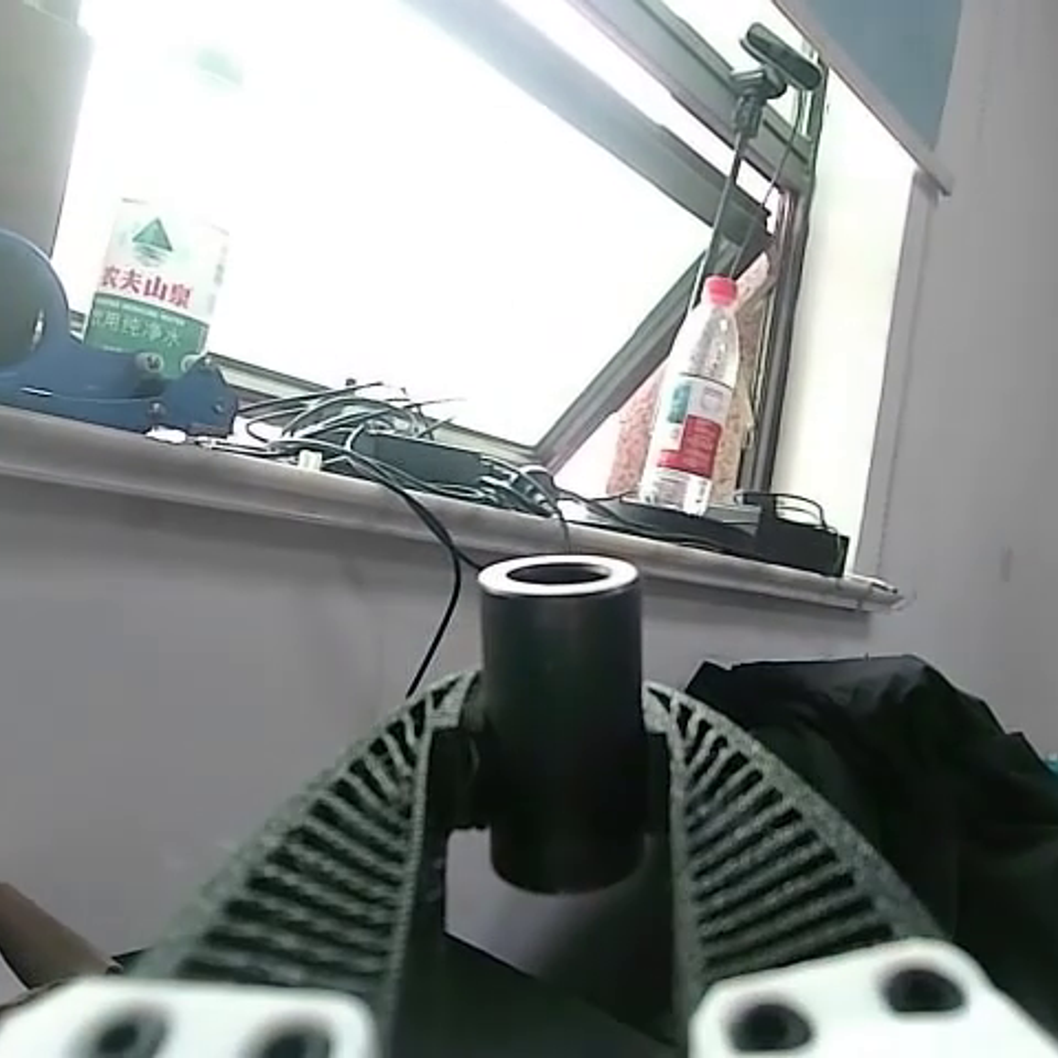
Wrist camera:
Edge to edge, the bottle at [702, 364] spans 6.7 cm.
Measured end to end, the bottle at [702, 364] is approximately 24.4 cm.
The bottle at [702, 364] lies at roughly 97.6 cm from the camera.
